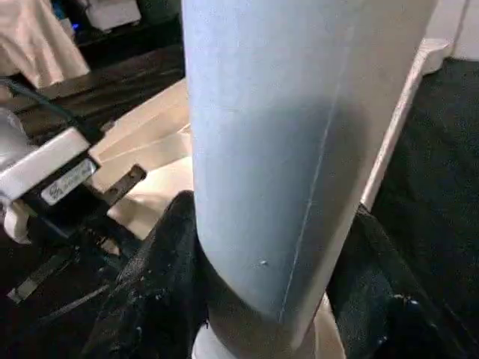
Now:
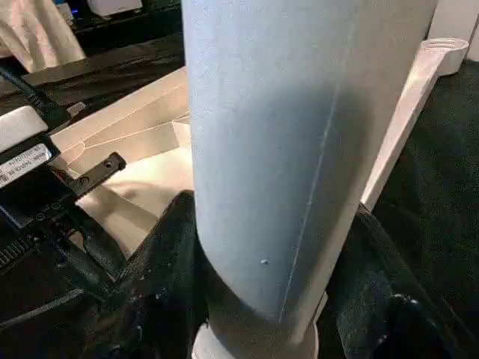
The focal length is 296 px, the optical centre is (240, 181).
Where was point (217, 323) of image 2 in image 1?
on the gripper
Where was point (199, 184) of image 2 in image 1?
on the gripper
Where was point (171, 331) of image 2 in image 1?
on the gripper
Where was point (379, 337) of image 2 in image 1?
on the gripper
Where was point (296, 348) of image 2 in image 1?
on the gripper
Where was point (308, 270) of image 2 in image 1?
on the gripper
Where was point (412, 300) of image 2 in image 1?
on the gripper
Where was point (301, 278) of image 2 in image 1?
on the gripper
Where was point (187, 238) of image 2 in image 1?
on the gripper
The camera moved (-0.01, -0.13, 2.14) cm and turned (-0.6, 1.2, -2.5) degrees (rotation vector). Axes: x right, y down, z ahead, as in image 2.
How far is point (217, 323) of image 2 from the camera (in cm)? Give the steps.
Match in image 1: it moves with the camera, so can't triangulate
Depth by eye ≈ 8.1 cm
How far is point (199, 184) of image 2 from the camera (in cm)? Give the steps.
Match in image 1: it moves with the camera, so can't triangulate
Depth by eye ≈ 6.2 cm
